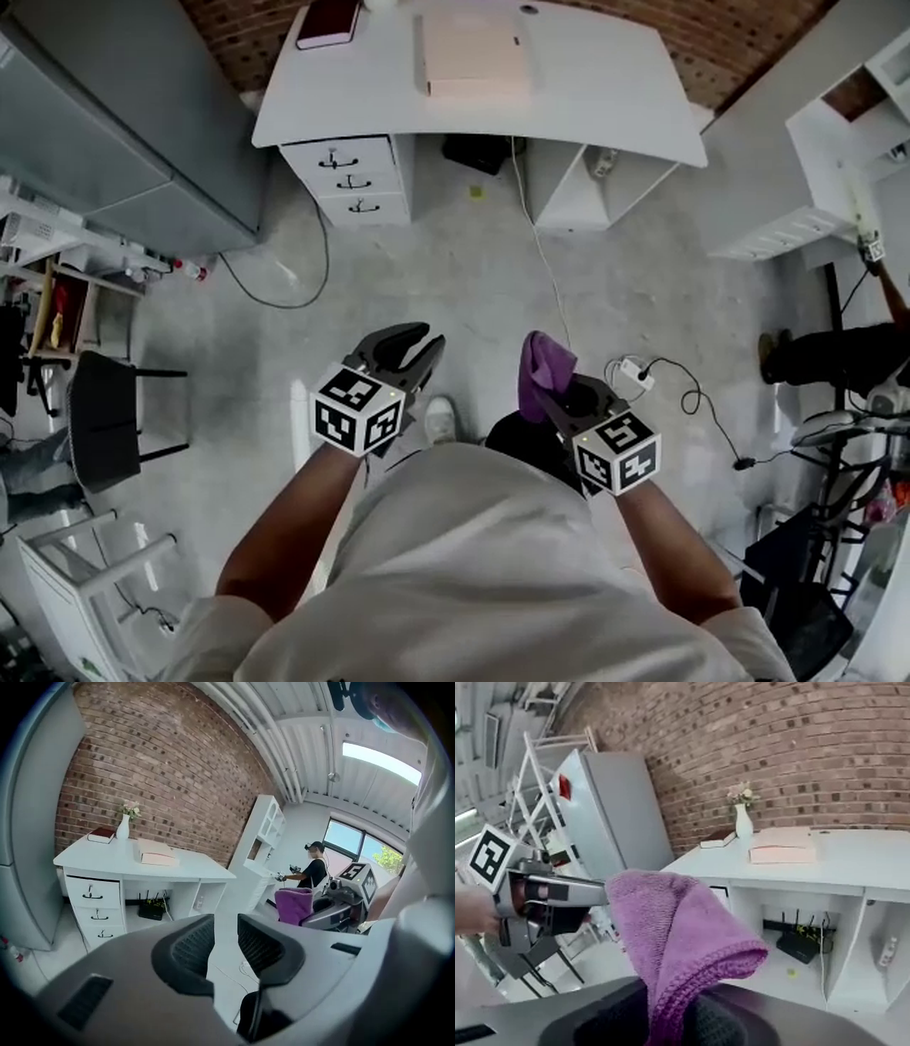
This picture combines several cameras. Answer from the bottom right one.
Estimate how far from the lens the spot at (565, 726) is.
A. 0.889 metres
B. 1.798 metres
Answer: B.
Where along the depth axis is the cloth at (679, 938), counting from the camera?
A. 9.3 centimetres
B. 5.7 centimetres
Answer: A.
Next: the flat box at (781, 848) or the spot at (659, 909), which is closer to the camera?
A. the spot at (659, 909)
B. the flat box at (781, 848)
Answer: A.
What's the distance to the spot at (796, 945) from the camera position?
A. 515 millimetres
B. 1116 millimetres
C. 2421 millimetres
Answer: B.
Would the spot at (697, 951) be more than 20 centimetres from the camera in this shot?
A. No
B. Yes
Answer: A.
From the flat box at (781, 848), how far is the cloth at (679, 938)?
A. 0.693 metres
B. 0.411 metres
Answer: A.
